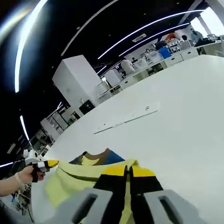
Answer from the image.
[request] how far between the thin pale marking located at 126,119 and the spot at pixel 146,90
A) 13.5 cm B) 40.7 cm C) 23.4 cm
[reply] C)
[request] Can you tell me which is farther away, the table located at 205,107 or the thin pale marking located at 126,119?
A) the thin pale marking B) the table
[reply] A)
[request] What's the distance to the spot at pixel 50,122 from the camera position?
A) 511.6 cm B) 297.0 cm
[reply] A)
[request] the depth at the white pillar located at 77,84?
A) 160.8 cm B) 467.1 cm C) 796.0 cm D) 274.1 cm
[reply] D)
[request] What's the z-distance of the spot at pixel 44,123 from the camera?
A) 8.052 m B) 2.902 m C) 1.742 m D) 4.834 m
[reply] D)
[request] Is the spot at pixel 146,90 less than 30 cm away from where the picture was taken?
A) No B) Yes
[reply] A)
